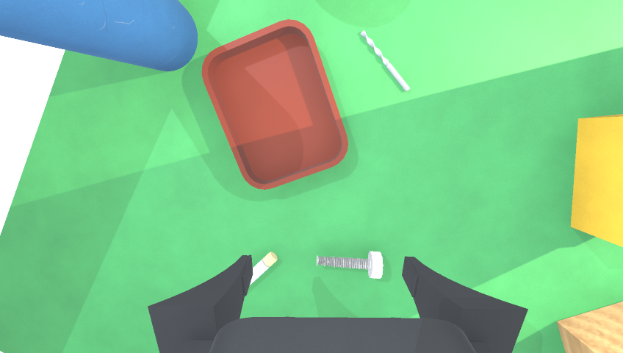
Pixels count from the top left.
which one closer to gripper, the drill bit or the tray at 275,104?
The tray
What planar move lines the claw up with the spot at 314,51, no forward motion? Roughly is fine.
Left 1 centimetre and up 11 centimetres
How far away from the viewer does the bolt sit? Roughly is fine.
Around 19 centimetres
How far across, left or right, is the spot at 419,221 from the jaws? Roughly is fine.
Right 7 centimetres
